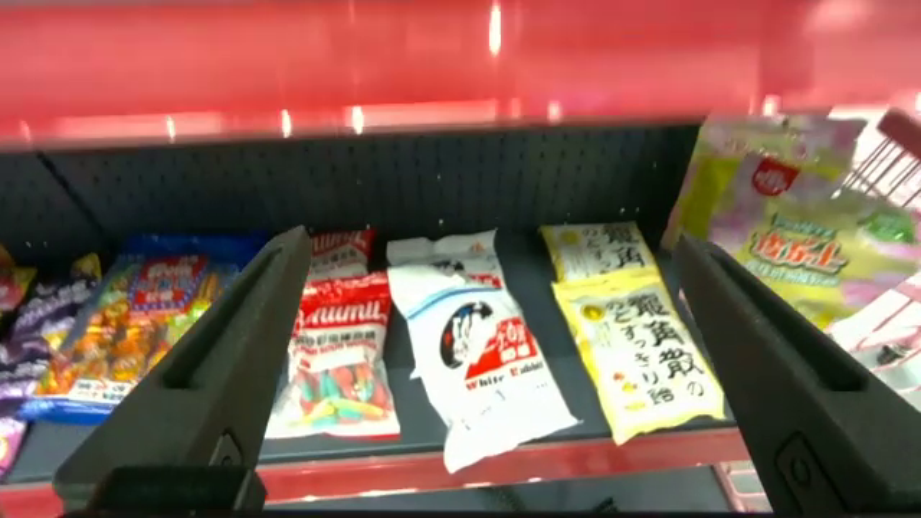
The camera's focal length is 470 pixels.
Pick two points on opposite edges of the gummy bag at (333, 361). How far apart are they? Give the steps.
Actual size: about 16.1 cm
Endpoints: (333, 279), (333, 433)
Apparent size = 433 - 279 = 154 px
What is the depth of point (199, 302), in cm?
49.8
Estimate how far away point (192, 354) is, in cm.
8.4
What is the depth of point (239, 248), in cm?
55.3
